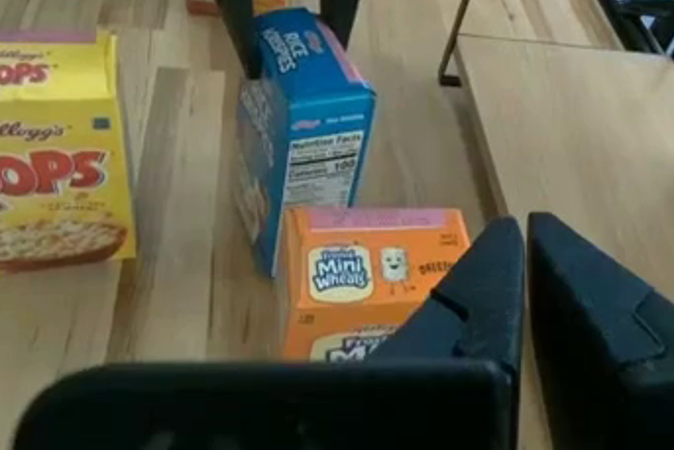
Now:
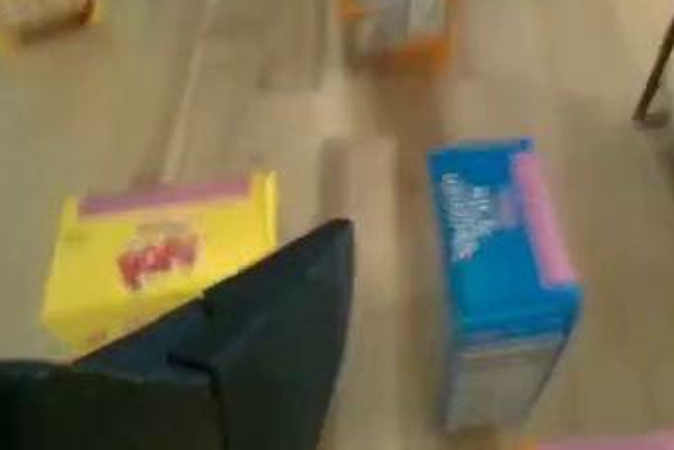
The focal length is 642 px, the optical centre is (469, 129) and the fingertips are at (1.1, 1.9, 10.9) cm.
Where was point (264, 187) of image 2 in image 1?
[108, 41]
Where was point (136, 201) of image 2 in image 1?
out of view
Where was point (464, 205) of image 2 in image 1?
[281, 44]
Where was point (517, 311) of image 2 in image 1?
[330, 99]
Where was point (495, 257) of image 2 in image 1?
[309, 69]
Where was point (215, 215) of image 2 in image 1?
[63, 52]
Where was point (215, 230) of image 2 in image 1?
[62, 62]
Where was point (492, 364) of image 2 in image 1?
[312, 169]
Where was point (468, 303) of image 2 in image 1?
[293, 92]
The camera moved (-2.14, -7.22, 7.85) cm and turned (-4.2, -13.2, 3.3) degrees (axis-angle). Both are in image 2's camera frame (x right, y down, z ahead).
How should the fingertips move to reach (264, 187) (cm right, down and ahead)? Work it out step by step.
In image 1: (108, 41)
Lens distortion: small
With the camera's turn undone = (108, 41) rotated by (4.2, 13.2, -3.3) degrees = (275, 18)
Shift in y = 18 - 187 = -169 px
Pixels from centre = 18 - 129 = -111 px
Depth = (focal length * move down - pixels from centre * move ahead) / shift = (642 * (-7.22) - (-111) * 7.85) / (-169) = (-4635.24 - (-871.35)) / (-169) = -3763.89 / (-169) = 22.3 cm
Right of the camera = (x - centre x) * depth / focal length = (264 - 469) * 22.3 / 642 = -7.1 cm
Down from the camera = (y - centre y) * depth / focal length = (187 - 129) * 22.3 / 642 = 2.0 cm
Offset = (right, down, depth) - fingertips = (-7.1, 2.0, 22.3) - (1.1, 1.9, 10.9) = (-8.2, 0.1, 11.4) cm
Is that point where the fingertips would close? no
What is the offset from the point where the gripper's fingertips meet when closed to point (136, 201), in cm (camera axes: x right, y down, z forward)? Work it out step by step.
In image 1: out of view, so can't triangulate
Depth: about 21.1 cm
Right of the camera: about -11.1 cm
Down from the camera: about 2.4 cm
Offset = (right, down, depth) - fingertips = (-11.1, 2.4, 21.1) - (1.1, 1.9, 10.9) = (-12.2, 0.5, 10.2) cm
Is that point where the fingertips would close? no
